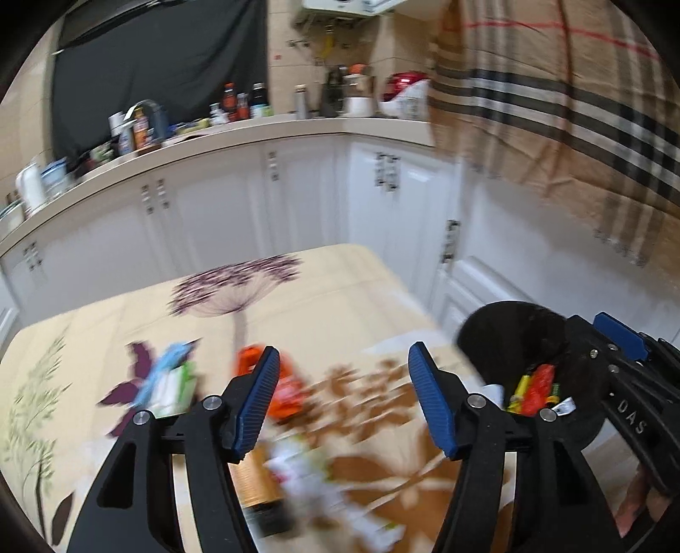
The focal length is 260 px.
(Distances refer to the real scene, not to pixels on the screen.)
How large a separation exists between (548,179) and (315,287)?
0.38 m

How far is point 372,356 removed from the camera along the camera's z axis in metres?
0.21

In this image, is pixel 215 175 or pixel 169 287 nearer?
pixel 169 287

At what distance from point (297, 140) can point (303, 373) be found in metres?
0.94

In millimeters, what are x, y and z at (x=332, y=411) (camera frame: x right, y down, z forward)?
(-8, 91, 173)

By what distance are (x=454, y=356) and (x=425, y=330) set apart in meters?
0.04

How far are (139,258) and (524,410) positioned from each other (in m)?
1.30

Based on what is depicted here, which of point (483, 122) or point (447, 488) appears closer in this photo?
point (447, 488)

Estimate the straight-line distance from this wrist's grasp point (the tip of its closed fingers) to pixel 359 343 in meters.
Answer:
0.10

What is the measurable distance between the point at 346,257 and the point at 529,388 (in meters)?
0.37

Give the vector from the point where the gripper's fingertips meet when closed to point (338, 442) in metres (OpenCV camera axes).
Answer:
(-0.003, 0.071, 0.024)

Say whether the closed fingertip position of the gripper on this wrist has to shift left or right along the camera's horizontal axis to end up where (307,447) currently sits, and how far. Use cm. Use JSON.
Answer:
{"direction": "left", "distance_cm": 2.5}

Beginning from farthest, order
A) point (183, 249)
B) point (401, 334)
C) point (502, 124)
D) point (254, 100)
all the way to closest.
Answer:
point (254, 100) > point (183, 249) > point (502, 124) > point (401, 334)

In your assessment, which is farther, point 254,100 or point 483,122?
point 254,100

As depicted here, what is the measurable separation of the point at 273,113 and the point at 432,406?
1602mm

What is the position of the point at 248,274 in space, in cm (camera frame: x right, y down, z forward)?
(-12.0, -1.4, 31.4)

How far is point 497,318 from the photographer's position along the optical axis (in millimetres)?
369

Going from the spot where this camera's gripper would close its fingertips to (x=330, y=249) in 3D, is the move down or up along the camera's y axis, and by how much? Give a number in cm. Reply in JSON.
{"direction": "up", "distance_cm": 8.4}

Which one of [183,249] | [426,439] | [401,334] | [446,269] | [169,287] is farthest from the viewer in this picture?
[183,249]

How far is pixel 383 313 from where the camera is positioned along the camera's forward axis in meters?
0.25

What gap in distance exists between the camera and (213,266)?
103.2 centimetres

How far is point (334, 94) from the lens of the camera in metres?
1.09

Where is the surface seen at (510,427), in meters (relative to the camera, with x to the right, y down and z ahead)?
(0.054, 0.046, 0.063)

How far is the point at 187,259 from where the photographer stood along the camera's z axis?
0.95 metres

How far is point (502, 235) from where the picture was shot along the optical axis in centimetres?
46.9

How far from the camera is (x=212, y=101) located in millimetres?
1061

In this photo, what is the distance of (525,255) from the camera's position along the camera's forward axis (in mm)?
427
